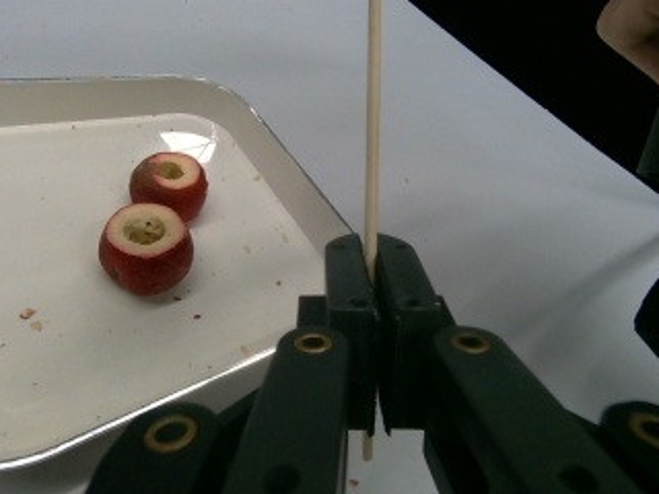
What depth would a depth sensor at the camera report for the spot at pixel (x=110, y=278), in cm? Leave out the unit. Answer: 15.3
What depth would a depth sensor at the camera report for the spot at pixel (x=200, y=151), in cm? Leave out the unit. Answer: 21.3
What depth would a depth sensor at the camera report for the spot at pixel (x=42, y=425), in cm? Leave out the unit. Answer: 11.8
